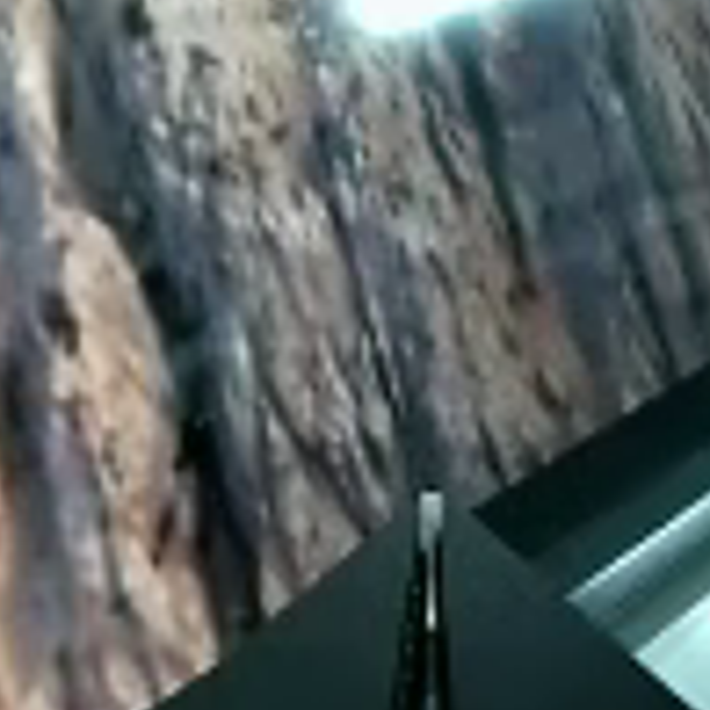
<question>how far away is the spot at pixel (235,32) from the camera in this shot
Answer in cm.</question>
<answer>52 cm.</answer>
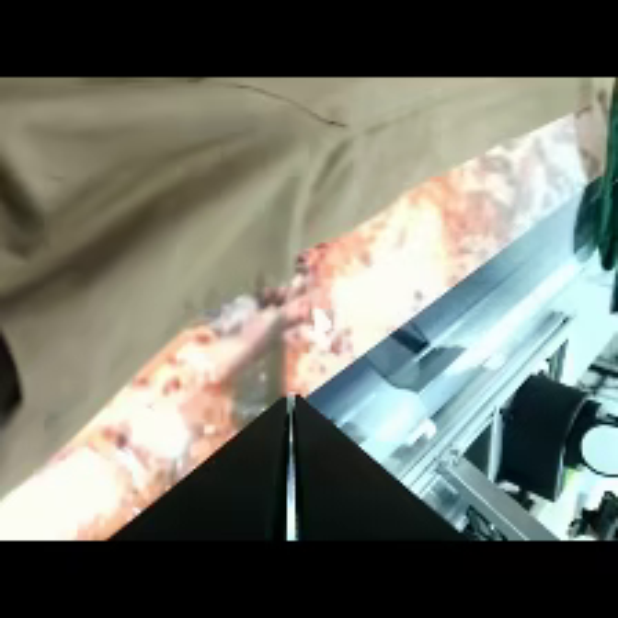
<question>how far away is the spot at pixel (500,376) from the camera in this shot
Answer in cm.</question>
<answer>78 cm.</answer>
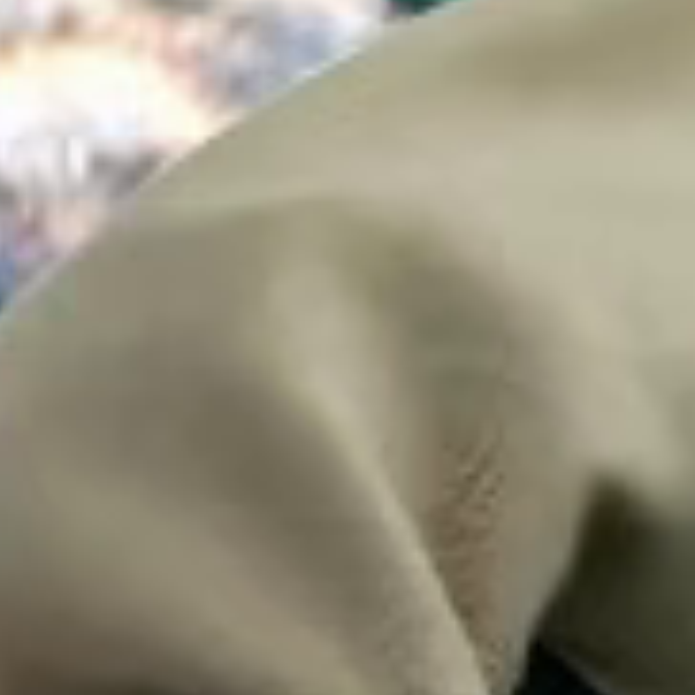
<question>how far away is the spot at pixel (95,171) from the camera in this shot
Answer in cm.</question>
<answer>77 cm.</answer>
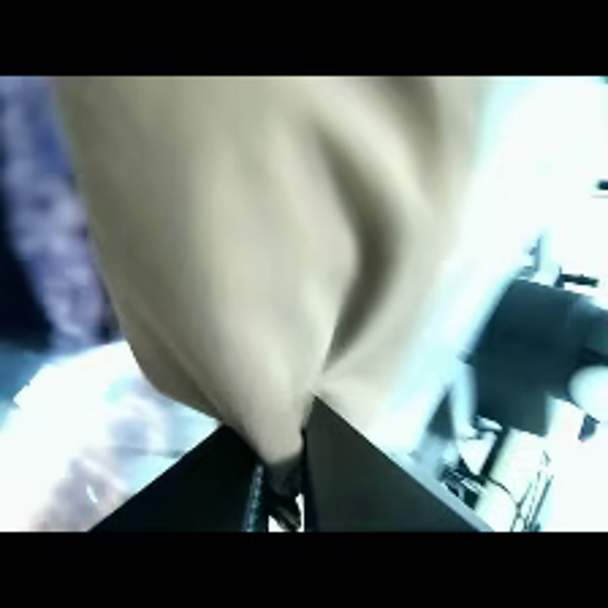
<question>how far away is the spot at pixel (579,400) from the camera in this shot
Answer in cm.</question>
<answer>50 cm.</answer>
